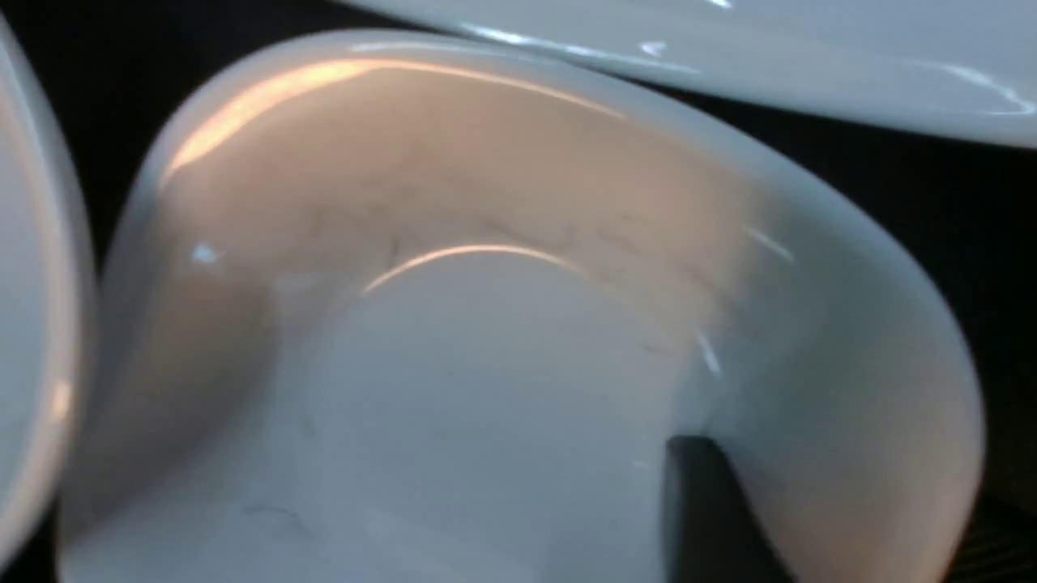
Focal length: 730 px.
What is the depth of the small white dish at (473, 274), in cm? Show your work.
Real size ≈ 12.8 cm
Edge pixels: (102, 307), (945, 307)
Size in the image = 945 − 102 = 843 px
Depth = focal length × real size ÷ size in the image = 730 × 12.8 ÷ 843 = 11.1 cm
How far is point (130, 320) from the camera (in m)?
0.12
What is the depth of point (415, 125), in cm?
10.4
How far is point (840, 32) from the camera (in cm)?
9.9
